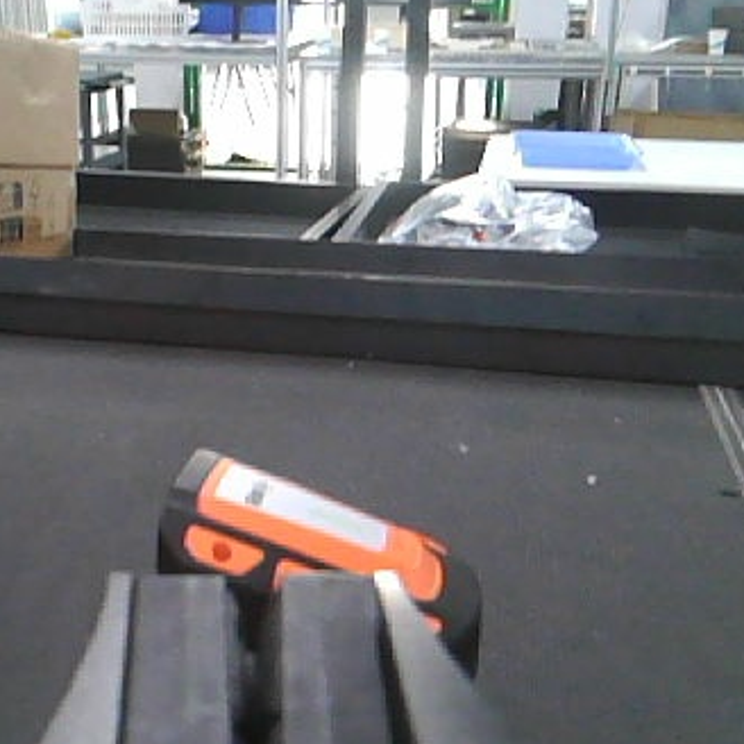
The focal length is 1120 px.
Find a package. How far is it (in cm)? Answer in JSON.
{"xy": [475, 212], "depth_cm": 169.3}
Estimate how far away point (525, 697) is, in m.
0.554
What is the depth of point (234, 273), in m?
1.016
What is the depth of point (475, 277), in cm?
121.8
